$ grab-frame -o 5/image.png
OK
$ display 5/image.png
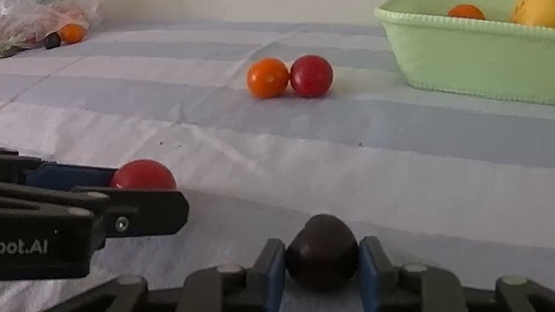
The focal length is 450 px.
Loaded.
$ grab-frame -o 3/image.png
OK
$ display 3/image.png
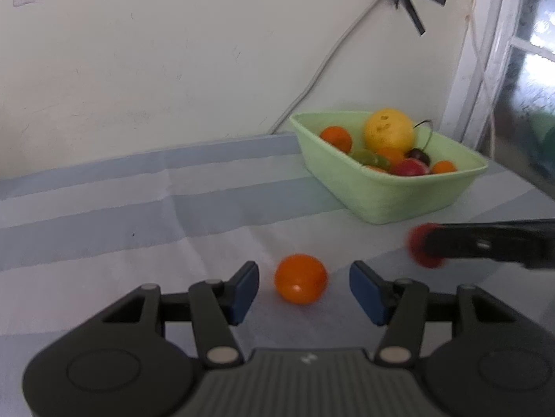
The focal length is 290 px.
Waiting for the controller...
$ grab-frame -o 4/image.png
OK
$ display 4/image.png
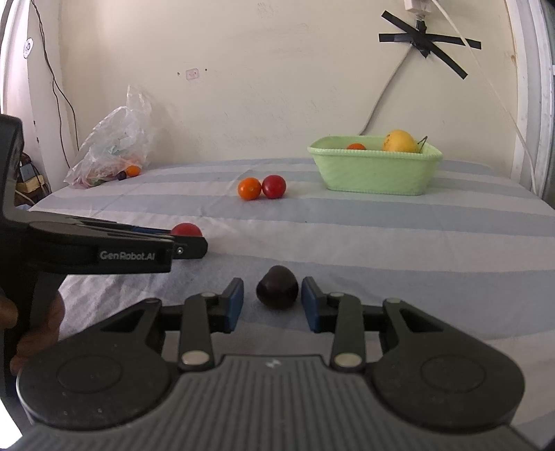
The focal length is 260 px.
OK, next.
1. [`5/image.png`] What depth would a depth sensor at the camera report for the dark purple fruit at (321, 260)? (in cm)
~13.7 cm
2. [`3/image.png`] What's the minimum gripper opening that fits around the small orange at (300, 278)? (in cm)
~3.0 cm
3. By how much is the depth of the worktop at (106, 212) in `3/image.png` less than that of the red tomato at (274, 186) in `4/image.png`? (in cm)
9.9 cm
